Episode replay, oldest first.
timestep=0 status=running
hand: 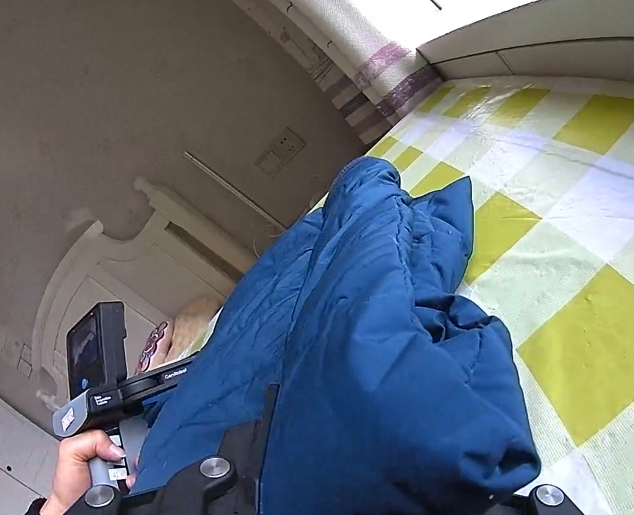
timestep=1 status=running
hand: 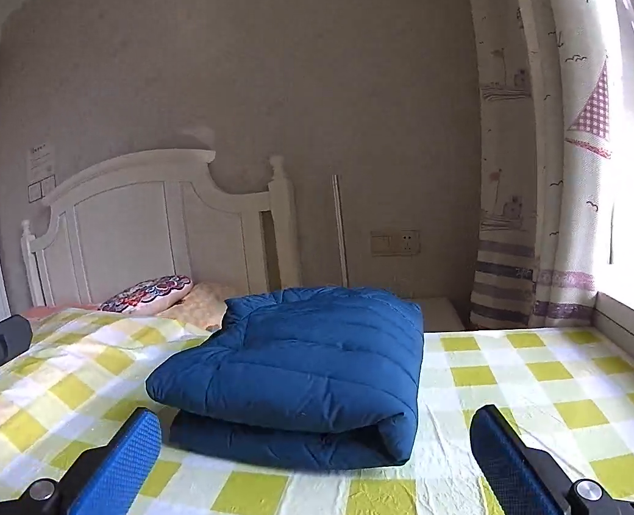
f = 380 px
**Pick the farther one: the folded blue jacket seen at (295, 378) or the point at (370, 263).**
The point at (370, 263).

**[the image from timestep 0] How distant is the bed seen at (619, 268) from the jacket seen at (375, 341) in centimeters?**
About 11.8 cm.

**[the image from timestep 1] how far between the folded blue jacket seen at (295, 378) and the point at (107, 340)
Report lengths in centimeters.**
About 46.5 cm.

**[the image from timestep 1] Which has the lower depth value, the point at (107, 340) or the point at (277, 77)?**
The point at (107, 340).

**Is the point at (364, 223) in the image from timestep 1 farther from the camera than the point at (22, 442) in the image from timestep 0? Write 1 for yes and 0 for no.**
0

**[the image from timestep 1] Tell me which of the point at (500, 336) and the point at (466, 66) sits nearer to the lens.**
The point at (500, 336).

